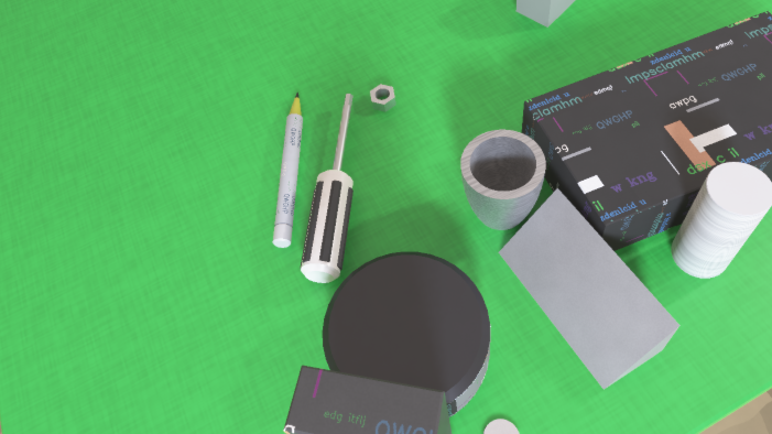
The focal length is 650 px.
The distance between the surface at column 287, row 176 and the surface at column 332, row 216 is 0.05 metres.
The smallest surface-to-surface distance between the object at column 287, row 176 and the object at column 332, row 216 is 0.01 metres.
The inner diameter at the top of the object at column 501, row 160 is 0.04 metres.
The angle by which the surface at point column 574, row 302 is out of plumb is 46°.
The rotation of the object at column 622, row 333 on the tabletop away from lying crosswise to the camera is 60°.
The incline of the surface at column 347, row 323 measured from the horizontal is 0°.
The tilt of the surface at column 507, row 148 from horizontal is 87°.
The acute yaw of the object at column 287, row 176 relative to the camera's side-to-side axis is 90°.
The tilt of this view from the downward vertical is 30°.
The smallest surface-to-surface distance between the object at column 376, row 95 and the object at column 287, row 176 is 0.05 metres.
